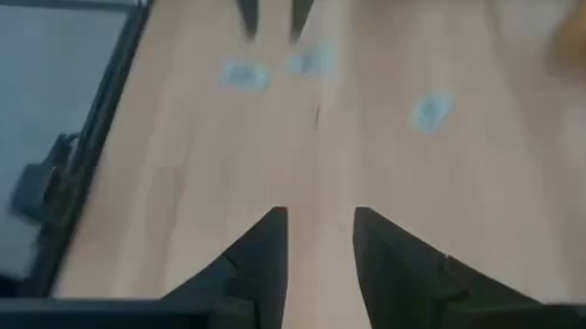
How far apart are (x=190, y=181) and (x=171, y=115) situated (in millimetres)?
92

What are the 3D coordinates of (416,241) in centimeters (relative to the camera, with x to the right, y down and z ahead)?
(2.7, 1.7, 8.3)

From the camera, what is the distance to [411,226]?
37.5 cm

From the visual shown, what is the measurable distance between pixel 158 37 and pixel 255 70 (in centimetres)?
14.1

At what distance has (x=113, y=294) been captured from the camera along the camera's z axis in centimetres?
32.0

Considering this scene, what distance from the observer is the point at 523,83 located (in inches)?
19.15

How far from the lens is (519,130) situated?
0.447 metres

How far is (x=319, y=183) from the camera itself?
39.3 cm

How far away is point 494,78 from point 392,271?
0.494 metres

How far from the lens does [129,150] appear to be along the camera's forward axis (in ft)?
1.310

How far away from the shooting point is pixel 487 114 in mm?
457

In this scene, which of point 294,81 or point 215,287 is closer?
point 215,287

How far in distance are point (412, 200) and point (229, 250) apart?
1.118 feet

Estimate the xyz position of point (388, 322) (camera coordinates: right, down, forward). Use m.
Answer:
(0.020, 0.034, 0.080)

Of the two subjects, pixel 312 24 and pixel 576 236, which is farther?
pixel 312 24

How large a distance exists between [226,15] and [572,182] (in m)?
0.469

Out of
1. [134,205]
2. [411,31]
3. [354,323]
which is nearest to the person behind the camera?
[354,323]

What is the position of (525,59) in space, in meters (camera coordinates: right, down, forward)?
(0.309, -0.140, 0.509)

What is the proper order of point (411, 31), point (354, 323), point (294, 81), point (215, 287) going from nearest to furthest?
point (215, 287)
point (354, 323)
point (294, 81)
point (411, 31)

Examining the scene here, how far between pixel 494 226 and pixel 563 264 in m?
0.069

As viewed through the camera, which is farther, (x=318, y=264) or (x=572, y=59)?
(x=572, y=59)

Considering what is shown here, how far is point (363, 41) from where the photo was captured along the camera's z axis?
1.678 feet

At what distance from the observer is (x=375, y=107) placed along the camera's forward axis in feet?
1.482
